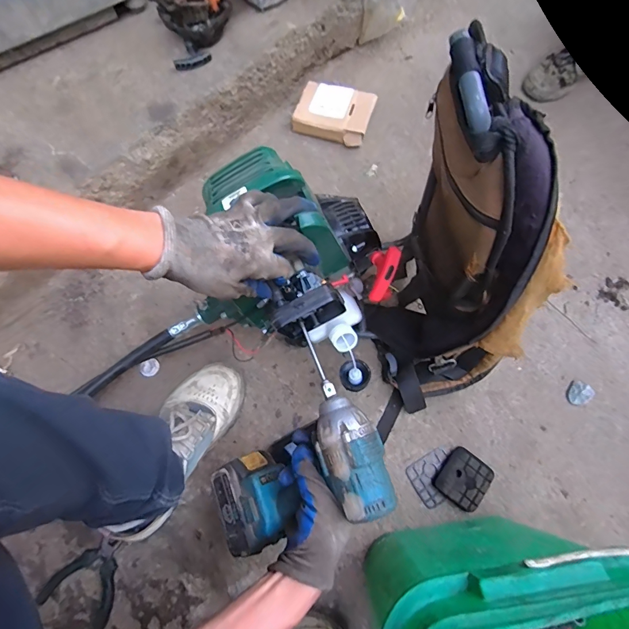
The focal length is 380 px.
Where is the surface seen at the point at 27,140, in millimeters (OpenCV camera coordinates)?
(-501, -304, 673)

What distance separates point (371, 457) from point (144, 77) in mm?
787

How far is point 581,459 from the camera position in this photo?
654 mm

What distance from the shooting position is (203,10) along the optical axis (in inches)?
28.06

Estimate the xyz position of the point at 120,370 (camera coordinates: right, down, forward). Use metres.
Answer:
(-0.304, 0.088, 0.603)

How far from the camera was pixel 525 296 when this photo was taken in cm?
38.9

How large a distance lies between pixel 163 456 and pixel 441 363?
431 millimetres

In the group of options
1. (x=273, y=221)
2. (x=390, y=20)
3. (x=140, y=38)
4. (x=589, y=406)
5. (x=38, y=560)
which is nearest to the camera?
(x=273, y=221)

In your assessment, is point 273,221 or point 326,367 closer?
point 273,221

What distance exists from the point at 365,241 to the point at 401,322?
0.196 metres

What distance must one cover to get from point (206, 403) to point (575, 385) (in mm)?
639

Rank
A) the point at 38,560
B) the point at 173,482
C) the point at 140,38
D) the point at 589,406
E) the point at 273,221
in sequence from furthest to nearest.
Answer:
the point at 140,38 → the point at 589,406 → the point at 38,560 → the point at 173,482 → the point at 273,221

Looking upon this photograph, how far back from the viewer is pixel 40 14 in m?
0.695

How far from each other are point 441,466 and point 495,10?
1.127 m

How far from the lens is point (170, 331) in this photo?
58.8 cm

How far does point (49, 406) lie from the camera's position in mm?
303

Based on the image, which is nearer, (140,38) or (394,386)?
(394,386)

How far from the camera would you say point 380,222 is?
0.775 metres

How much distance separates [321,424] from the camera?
40.4 cm

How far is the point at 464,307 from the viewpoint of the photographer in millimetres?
486

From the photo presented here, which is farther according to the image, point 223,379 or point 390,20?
point 390,20

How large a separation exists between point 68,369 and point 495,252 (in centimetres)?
68.5

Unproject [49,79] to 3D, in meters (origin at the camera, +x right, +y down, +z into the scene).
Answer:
(-0.505, -0.447, 0.732)
